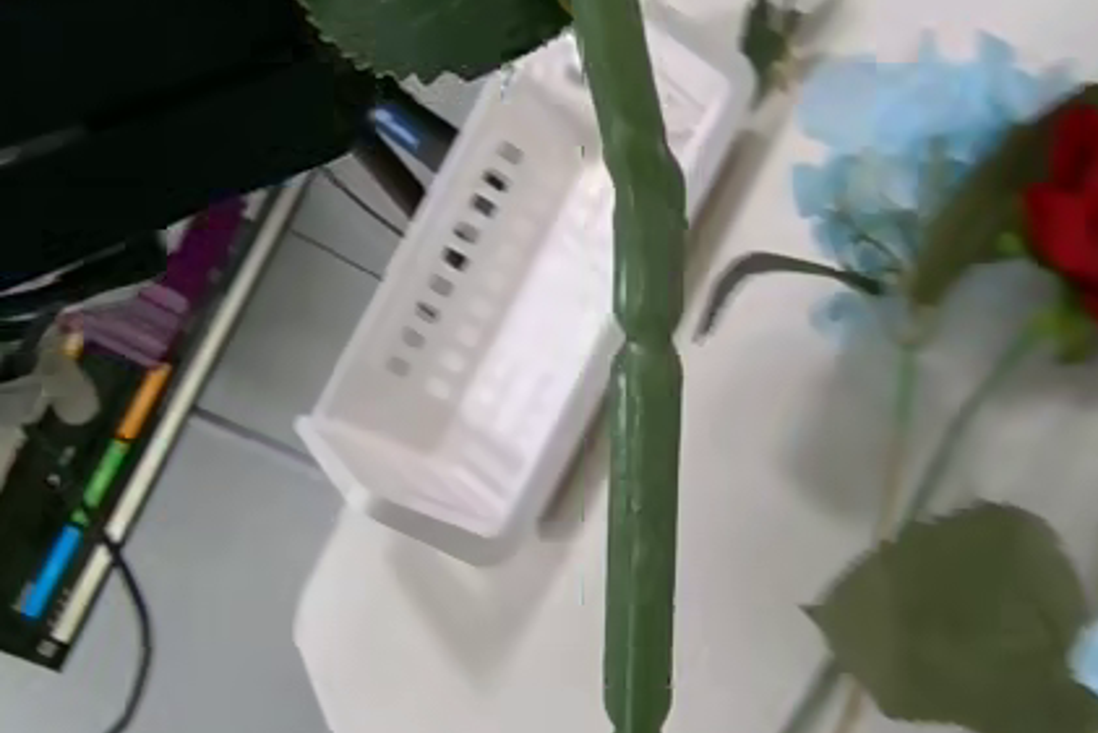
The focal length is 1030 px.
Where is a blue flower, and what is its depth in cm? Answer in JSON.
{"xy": [893, 149], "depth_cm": 37.3}
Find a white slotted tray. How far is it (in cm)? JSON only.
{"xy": [483, 350], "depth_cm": 86.6}
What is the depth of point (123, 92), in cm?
17.2
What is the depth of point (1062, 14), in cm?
47.6
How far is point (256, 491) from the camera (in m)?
2.356
